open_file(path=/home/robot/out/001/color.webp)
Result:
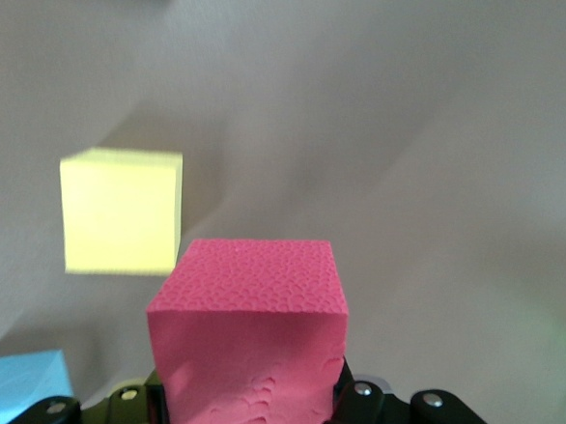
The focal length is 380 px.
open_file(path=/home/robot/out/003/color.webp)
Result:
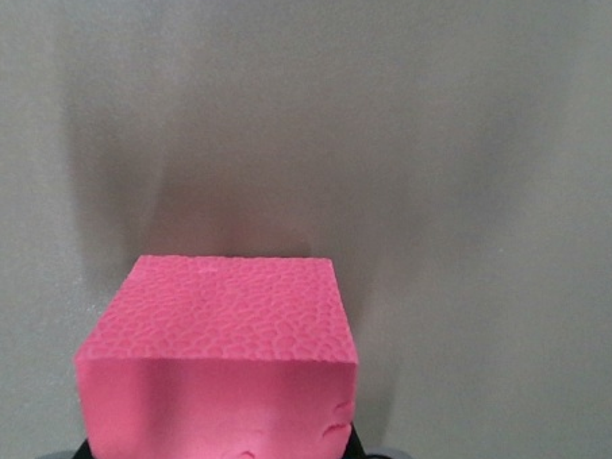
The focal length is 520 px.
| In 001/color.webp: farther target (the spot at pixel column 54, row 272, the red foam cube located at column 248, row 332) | The spot at pixel column 54, row 272 |
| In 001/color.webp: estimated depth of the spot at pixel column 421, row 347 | 34 cm |
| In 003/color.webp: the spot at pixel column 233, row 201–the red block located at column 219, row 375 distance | 6 cm |
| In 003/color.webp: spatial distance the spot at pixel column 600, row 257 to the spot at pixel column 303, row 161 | 11 cm |
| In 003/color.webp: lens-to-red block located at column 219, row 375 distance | 11 cm |
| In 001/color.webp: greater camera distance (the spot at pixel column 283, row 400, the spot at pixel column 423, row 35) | The spot at pixel column 423, row 35 |
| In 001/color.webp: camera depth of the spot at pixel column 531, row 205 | 32 cm |
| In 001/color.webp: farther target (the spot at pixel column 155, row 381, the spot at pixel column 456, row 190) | The spot at pixel column 456, row 190 |
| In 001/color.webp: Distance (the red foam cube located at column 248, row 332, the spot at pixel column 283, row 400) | 3 cm |
